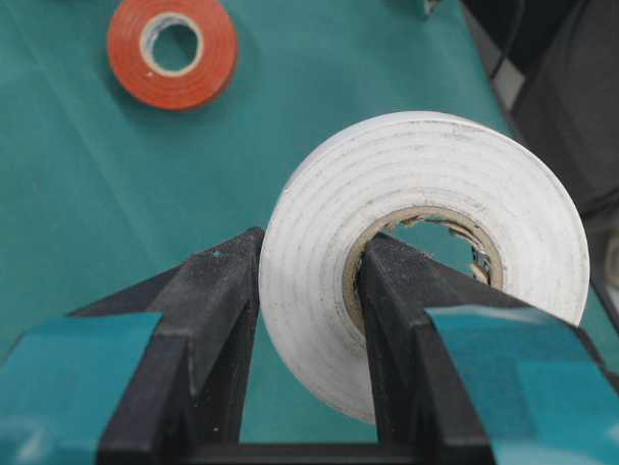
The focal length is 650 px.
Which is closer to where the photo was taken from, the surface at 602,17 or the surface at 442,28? The surface at 442,28.
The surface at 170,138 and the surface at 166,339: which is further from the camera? The surface at 170,138.
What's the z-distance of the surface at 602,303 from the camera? About 41.2 cm.
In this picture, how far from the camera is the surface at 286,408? About 41.9 cm.
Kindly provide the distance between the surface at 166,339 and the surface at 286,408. About 34.2 cm.
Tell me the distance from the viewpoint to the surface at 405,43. About 39.8 cm.
